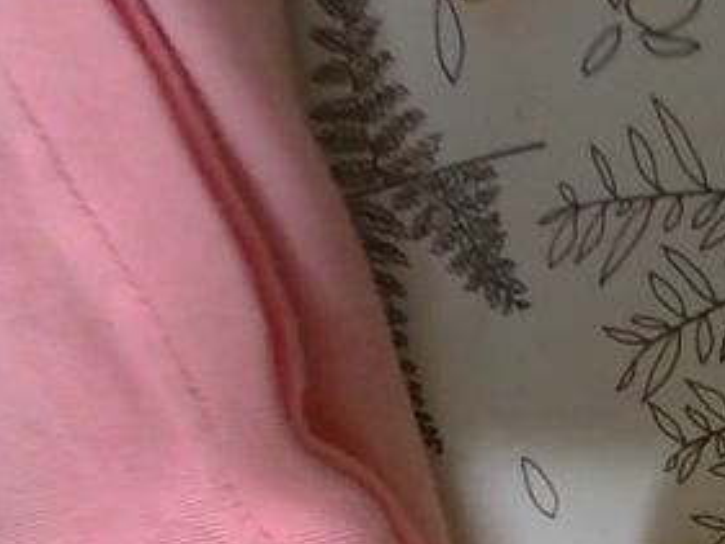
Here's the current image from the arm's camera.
How far from the camera would you say the spot at (612, 462) is? Use a full sentence. Measured from the camera, the spot at (612, 462) is 9.5 centimetres away.
Tell me how far into the scene the spot at (377, 519) sits, measured from the camera. Use a full sentence. Looking through the camera, the spot at (377, 519) is about 10.1 centimetres away.
Is the camera more than 15 centimetres away from the spot at (620, 256)? (Y/N) N
How far off is the spot at (460, 411) from whoever took this picture? Use a full sentence. The spot at (460, 411) appears at a camera distance of 10.5 centimetres.
